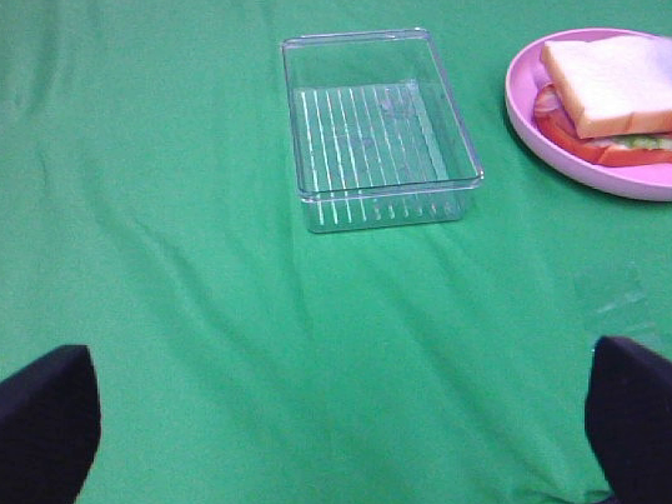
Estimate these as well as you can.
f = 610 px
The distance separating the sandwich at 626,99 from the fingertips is 446 mm.
